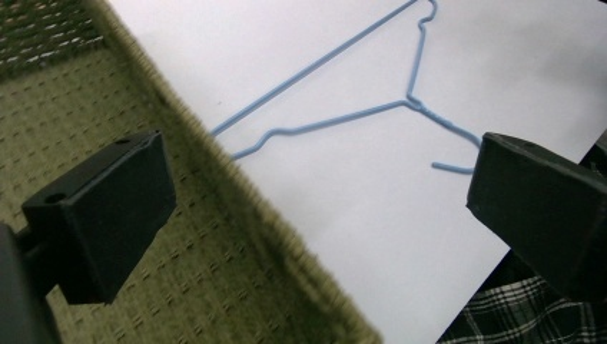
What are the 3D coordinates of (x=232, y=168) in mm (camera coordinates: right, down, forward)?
(-28, -2, 122)

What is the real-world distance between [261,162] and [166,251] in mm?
102

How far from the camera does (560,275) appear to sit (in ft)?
0.21

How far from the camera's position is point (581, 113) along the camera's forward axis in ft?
1.11

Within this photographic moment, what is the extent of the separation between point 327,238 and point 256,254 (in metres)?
0.05

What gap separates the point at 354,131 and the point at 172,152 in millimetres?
166

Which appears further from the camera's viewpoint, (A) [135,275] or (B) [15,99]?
(B) [15,99]

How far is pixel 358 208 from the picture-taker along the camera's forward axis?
0.25m

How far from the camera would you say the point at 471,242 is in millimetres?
247

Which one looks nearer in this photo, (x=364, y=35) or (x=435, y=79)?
(x=435, y=79)

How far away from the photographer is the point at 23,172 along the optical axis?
0.24m

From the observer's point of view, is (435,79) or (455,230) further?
(435,79)

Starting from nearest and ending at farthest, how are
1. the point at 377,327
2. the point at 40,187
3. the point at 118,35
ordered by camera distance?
the point at 118,35, the point at 377,327, the point at 40,187

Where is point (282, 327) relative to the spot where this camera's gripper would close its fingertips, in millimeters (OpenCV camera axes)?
(-18, 106, 94)

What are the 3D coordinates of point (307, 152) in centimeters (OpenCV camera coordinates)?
(0.3, -1.8, 28.0)

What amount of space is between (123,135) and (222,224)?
0.13 metres

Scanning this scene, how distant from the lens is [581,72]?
1.234 feet

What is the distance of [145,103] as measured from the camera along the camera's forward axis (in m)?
0.29

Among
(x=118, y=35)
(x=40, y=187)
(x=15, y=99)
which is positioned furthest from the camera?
(x=15, y=99)

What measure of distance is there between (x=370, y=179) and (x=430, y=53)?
20.5cm

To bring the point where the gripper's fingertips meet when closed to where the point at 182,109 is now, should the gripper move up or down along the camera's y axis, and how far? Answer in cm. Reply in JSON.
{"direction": "up", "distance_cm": 2.4}

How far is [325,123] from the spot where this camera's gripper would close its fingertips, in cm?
19.8

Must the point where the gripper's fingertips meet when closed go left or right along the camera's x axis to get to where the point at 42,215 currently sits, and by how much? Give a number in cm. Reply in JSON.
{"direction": "left", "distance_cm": 5.1}

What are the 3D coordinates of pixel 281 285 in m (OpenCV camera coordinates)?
(-0.015, 0.078, 0.215)

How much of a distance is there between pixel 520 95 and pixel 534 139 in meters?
0.06

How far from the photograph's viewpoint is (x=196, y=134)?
0.13m

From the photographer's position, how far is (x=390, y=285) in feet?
0.73
